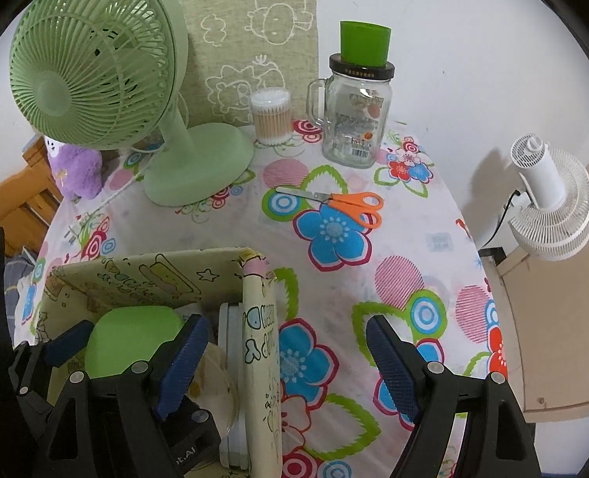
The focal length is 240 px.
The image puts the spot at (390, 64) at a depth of 20cm.
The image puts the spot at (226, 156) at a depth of 30cm.
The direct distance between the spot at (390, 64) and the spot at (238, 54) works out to 22cm.
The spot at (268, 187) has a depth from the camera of 29cm.
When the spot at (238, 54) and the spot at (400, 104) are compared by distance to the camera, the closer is the spot at (238, 54).
